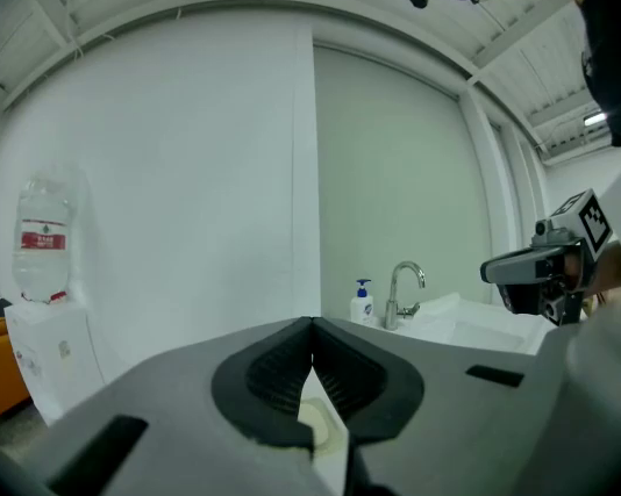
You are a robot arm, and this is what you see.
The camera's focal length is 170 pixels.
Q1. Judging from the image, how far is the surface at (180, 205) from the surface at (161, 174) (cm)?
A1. 15.7

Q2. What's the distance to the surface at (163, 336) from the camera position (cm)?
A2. 49.3

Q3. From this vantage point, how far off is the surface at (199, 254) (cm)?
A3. 52.9

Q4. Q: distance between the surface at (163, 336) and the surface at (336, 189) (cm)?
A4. 93.9

